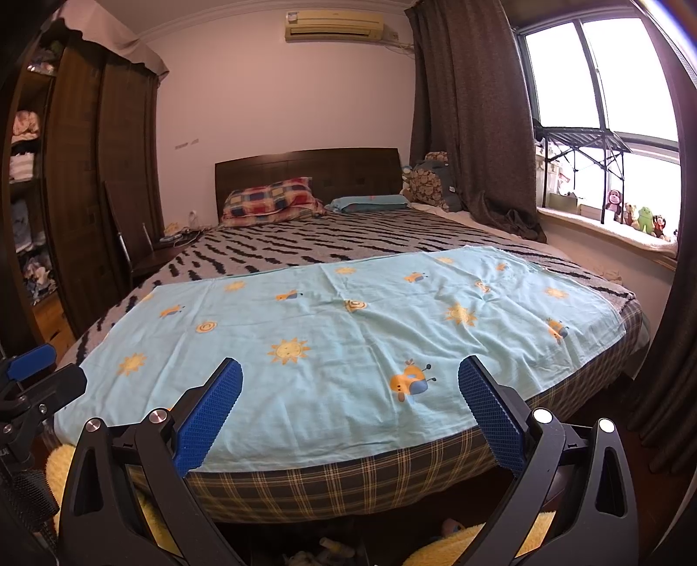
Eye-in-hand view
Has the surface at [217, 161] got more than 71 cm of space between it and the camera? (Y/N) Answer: Y
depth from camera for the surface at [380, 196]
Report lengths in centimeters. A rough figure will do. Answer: 182
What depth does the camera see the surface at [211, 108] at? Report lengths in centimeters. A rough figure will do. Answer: 157
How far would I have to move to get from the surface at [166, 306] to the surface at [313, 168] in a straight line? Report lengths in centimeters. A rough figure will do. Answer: 164
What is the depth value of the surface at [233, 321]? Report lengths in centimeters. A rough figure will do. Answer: 46
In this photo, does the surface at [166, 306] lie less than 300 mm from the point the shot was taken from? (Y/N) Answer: N
